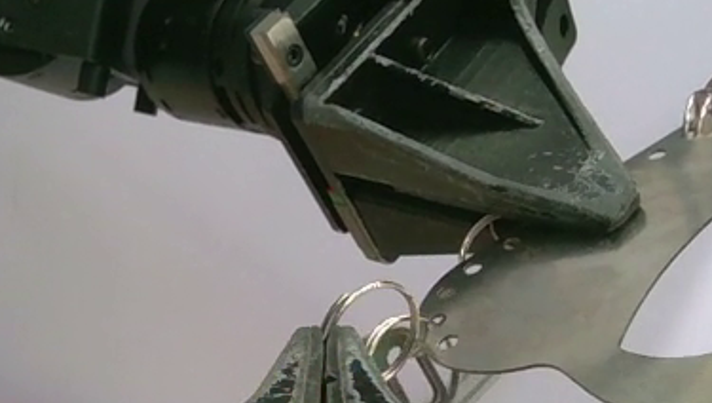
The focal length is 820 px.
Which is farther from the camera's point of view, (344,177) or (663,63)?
(663,63)

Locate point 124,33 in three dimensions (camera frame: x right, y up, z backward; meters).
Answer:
(-0.081, 0.058, -0.288)

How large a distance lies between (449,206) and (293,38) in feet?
0.192

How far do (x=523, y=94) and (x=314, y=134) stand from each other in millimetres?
53

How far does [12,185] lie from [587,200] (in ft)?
2.100

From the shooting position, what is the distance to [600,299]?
15.9cm

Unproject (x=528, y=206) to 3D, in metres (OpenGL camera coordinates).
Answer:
(0.037, -0.001, -0.179)

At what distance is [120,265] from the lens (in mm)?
775

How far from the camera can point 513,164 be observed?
7.36 inches

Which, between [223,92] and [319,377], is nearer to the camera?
[319,377]

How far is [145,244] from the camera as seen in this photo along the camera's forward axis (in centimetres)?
77.5

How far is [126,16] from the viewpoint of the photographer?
0.938 ft

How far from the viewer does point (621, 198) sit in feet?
0.557

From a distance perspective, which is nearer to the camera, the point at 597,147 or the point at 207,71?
the point at 597,147

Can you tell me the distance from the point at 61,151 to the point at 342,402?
66.0 cm

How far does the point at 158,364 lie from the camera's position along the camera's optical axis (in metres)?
0.832

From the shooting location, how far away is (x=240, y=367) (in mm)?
870

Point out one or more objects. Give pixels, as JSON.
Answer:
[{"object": "keyring", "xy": [416, 329]}]
